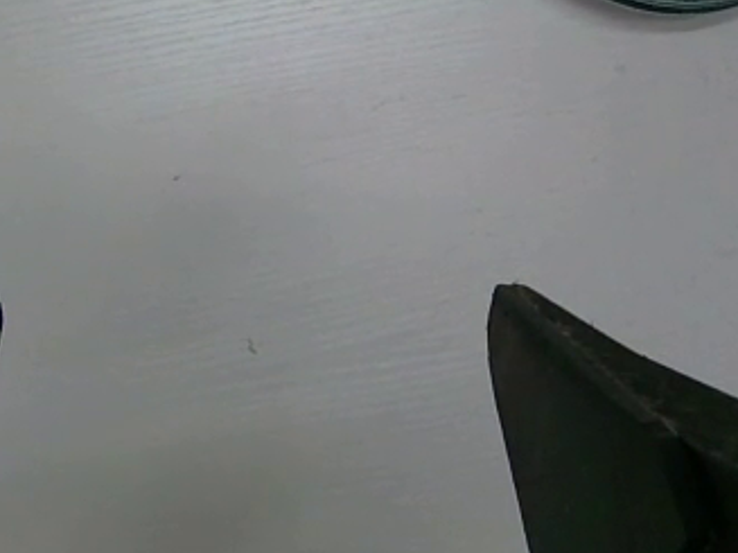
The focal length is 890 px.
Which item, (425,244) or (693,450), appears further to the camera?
(425,244)

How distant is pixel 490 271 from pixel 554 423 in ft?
1.011

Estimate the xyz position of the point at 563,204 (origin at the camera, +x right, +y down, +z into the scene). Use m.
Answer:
(0.090, -0.035, 0.426)

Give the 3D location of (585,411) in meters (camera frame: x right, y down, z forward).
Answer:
(0.025, 0.015, 0.108)

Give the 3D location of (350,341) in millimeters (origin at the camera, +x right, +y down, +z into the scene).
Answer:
(-9, 30, 421)

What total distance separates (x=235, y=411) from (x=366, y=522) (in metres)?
0.082

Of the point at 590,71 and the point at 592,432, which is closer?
the point at 592,432

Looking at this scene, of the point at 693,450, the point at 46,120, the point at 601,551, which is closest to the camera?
the point at 693,450

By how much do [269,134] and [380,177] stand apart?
55 mm

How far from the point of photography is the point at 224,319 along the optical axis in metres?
0.412

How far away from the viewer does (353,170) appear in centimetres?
41.1

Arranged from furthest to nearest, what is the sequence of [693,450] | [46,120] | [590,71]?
[590,71] → [46,120] → [693,450]

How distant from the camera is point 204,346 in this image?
412 mm

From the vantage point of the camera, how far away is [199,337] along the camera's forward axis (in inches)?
16.20

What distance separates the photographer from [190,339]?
1.349ft

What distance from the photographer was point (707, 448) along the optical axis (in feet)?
0.277

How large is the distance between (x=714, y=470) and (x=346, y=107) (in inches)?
13.55

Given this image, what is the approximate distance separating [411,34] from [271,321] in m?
0.148

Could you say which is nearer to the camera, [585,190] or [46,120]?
[46,120]

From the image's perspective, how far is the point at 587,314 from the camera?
43.5 centimetres

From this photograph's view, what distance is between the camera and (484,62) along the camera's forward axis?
41.3 cm

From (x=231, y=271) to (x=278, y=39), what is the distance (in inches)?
4.32

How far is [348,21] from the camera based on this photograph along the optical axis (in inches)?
15.85
